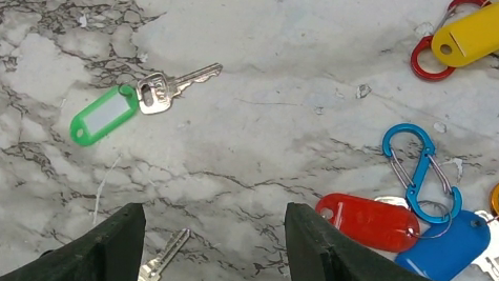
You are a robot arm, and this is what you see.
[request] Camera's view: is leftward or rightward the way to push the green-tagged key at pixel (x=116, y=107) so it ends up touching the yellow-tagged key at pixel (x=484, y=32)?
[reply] rightward
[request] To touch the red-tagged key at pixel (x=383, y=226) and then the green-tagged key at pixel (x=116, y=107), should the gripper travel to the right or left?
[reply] left
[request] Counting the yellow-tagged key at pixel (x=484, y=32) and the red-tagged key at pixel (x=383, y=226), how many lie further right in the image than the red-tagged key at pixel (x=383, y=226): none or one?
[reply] one
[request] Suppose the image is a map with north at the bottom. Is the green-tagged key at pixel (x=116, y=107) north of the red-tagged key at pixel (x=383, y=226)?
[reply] no
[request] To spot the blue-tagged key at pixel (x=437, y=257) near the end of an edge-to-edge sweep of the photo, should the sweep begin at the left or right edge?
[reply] left
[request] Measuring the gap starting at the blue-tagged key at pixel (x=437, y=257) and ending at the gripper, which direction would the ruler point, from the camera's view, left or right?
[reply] left
